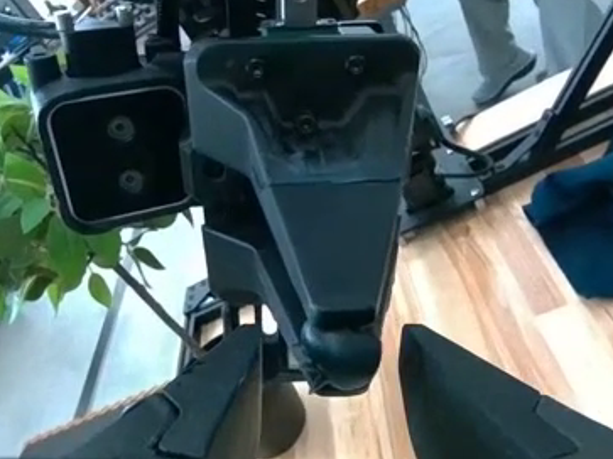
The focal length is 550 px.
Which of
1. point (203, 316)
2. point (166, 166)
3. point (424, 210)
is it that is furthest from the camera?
point (203, 316)

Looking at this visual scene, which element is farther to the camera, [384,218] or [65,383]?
[65,383]

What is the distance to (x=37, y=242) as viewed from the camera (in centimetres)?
35.6

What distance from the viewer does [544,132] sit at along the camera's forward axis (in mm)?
648

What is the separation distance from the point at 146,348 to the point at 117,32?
2.479 meters

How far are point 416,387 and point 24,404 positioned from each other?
10.135ft

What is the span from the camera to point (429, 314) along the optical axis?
600 mm

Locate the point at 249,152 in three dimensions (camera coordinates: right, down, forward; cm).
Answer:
(-1.4, -1.8, 13.1)

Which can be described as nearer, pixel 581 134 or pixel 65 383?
pixel 581 134

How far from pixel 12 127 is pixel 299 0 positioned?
0.940 ft

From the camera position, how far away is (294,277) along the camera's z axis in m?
0.104

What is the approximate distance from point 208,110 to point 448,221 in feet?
1.952

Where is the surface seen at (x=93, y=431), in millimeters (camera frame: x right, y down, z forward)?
(-892, 845, 2216)

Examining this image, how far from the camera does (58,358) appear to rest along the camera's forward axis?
9.292 ft

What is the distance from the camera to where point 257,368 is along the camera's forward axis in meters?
0.091

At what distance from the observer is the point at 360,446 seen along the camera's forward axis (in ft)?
1.701

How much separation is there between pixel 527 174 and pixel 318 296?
2.115 ft

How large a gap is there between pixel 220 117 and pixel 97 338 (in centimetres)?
291.9

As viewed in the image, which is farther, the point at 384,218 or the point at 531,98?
the point at 531,98

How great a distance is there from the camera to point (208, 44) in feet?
0.433

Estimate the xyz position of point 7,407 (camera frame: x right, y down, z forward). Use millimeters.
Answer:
(-1554, 925, 2735)

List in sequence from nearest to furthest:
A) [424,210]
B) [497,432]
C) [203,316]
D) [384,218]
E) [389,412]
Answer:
[497,432] → [384,218] → [389,412] → [424,210] → [203,316]

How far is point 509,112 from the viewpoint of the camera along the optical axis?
785mm
